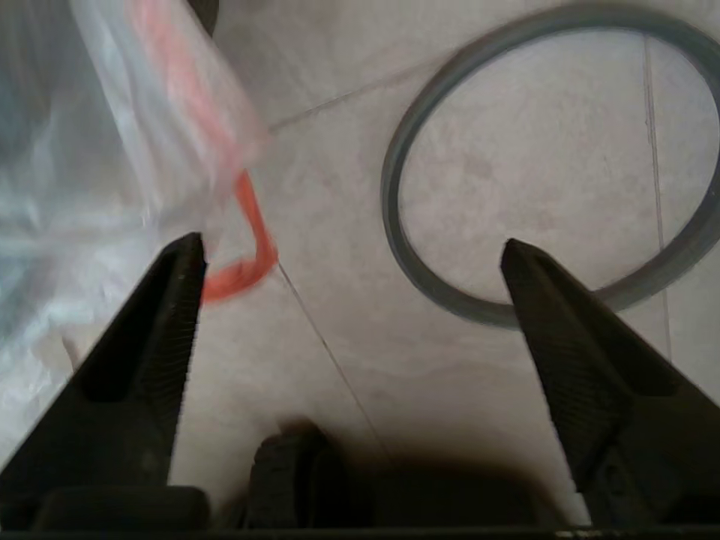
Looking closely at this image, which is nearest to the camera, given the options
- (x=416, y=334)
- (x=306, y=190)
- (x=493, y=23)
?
(x=493, y=23)

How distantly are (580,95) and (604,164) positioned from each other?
0.190ft

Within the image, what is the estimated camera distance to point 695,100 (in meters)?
0.346

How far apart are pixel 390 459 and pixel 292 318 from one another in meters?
0.242

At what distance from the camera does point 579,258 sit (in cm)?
42.0

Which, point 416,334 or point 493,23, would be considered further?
point 416,334

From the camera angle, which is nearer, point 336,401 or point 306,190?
point 306,190

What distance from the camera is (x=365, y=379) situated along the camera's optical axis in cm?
51.2

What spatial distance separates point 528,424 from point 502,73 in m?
0.372

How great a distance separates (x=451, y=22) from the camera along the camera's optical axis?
321mm

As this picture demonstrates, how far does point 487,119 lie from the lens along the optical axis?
356 mm

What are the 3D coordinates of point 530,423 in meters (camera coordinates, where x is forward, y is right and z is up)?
(0.539, 0.182, -0.166)

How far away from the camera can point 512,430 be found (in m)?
0.546

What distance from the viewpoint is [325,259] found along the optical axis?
42.8 centimetres

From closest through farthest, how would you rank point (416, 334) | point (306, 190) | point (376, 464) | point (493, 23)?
1. point (493, 23)
2. point (306, 190)
3. point (416, 334)
4. point (376, 464)

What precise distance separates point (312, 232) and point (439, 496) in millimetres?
336

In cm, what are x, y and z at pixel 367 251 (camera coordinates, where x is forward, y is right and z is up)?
(42.3, 0.5, 1.6)

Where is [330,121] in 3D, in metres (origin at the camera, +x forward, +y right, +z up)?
(0.360, -0.024, 0.111)

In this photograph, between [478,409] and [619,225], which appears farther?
[478,409]

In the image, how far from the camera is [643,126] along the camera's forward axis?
1.169ft

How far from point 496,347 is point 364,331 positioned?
0.130m

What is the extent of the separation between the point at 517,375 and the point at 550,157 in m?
0.231

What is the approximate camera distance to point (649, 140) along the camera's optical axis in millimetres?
362
